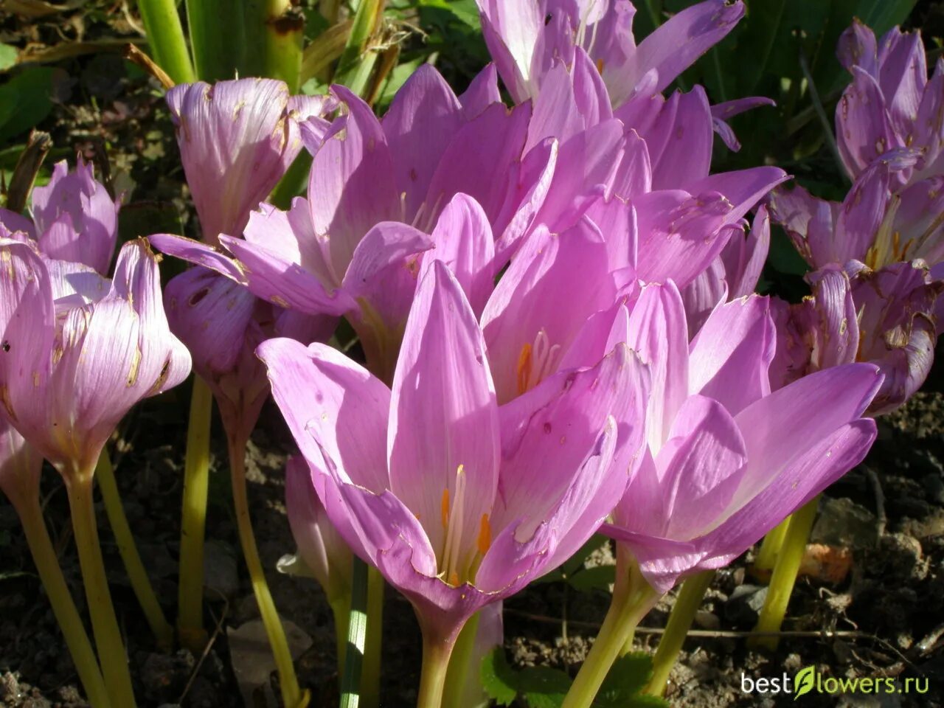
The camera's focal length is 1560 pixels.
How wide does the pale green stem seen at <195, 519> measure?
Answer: 0.7 cm
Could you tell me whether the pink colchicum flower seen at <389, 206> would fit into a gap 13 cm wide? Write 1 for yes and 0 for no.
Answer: 1
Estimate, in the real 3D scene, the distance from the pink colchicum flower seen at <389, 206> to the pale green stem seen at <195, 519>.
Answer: 10.7 cm
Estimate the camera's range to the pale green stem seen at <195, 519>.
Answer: 41.5 cm
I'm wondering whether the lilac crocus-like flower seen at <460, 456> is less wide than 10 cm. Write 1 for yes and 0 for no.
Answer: 1
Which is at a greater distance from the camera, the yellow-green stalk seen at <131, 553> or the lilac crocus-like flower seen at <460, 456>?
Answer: the yellow-green stalk
